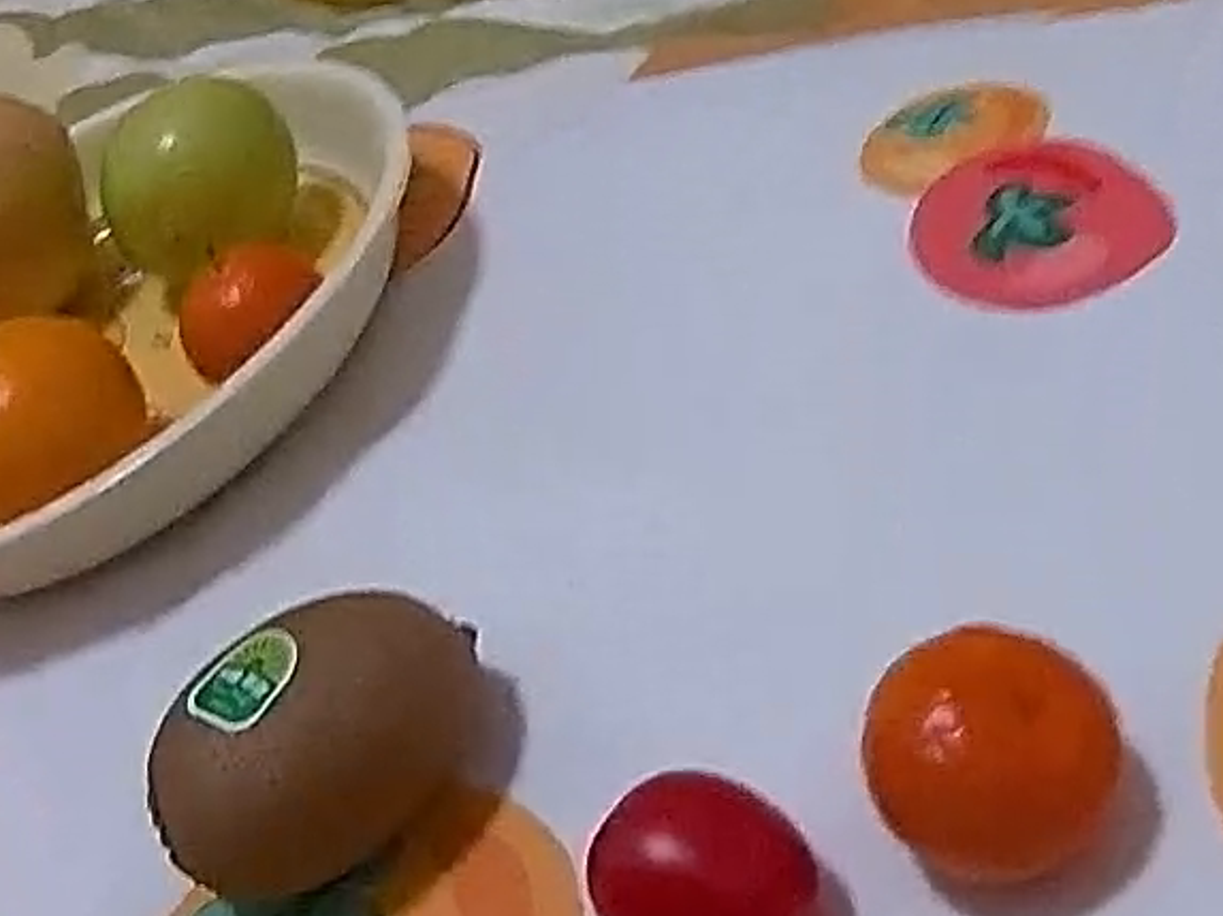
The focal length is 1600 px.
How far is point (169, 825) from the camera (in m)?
0.257
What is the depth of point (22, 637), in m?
0.340
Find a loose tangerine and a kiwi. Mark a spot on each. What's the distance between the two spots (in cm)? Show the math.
Loose tangerine: at (995, 756), depth ≈ 23.1 cm
Kiwi: at (319, 744), depth ≈ 25.3 cm
Gap in the image plane ≈ 10.9 cm
Depth gap = 25.3 - 23.1 = 2.2 cm
Total distance = sqrt(gap in the image plane^2 + depth gap^2) = sqrt(10.9^2 + 2.2^2) = 11.1 cm
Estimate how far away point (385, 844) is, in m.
0.266
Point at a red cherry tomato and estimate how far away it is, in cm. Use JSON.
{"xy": [701, 872], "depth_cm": 23.5}
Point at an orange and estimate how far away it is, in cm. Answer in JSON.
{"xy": [18, 425], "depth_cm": 31.5}
